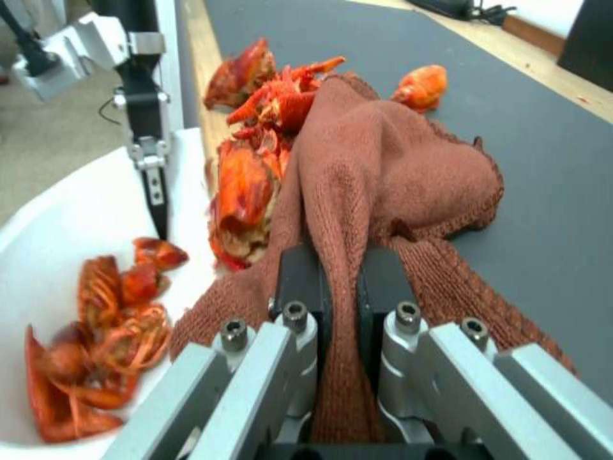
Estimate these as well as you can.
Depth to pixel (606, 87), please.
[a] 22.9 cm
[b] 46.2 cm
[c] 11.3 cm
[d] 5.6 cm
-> b
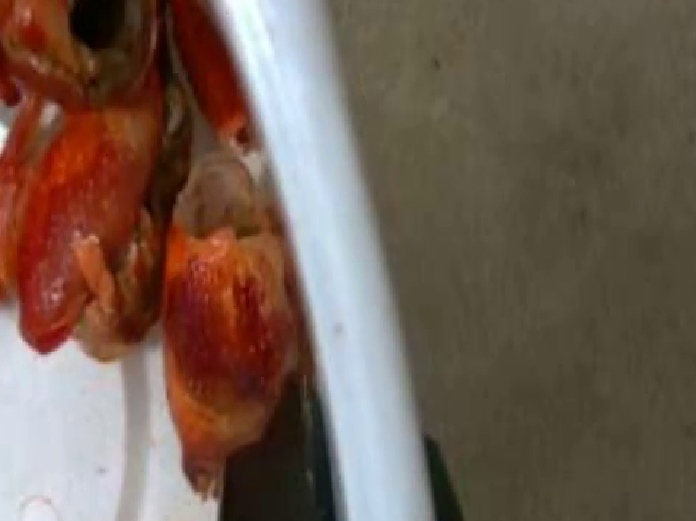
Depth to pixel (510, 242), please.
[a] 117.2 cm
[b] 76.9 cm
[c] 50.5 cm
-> b
